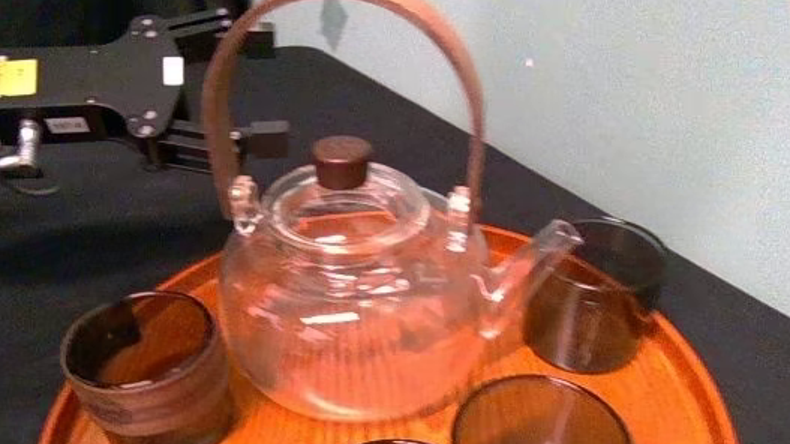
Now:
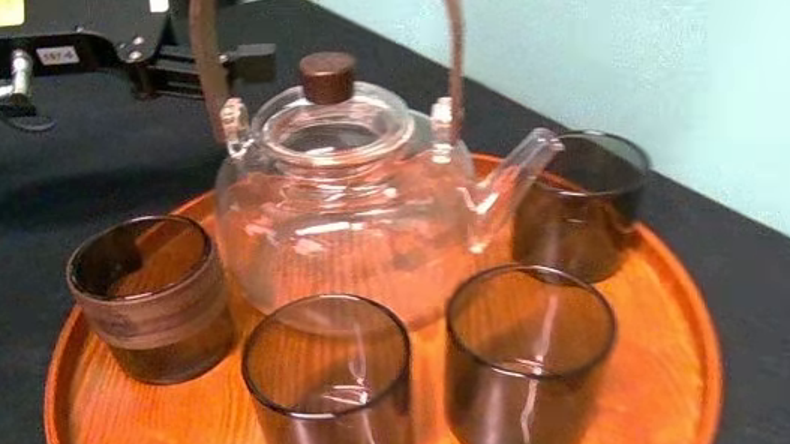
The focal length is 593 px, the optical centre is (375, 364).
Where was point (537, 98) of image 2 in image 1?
[549, 165]
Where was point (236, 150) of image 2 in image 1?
[243, 227]
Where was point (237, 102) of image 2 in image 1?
[247, 180]
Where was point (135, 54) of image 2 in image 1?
[146, 129]
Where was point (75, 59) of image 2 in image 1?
[85, 129]
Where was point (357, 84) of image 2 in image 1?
[372, 166]
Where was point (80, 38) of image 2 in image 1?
[91, 109]
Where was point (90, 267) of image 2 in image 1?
[86, 344]
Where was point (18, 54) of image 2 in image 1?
[27, 124]
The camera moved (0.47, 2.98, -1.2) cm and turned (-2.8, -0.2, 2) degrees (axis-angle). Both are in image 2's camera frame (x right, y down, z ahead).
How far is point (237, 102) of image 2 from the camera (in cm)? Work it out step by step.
Match in image 1: (247, 180)
Lens distortion: small
With the camera's turn undone = (247, 180) rotated by (2.8, 0.2, -2) degrees = (240, 153)
Parallax in y = 153 - 102 = 51 px
Pixels from centre = 153 - 364 = -211 px
Depth = (focal length * move down - pixels from centre * move ahead) / parallax = (593 * 2.98 - (-211) * (-1.2)) / 51 = (1767.14 - 253.2) / 51 = 1513.94 / 51 = 29.7 cm
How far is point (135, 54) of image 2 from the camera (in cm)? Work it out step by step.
Match in image 1: (146, 129)
Lens distortion: small
With the camera's turn undone = (146, 129) rotated by (2.8, 0.2, -2) degrees = (135, 103)
Parallax in y = 103 - 54 = 49 px
Pixels from centre = 103 - 364 = -261 px
Depth = (focal length * move down - pixels from centre * move ahead) / parallax = (593 * 2.98 - (-261) * (-1.2)) / 49 = (1767.14 - 313.2) / 49 = 1453.94 / 49 = 29.7 cm
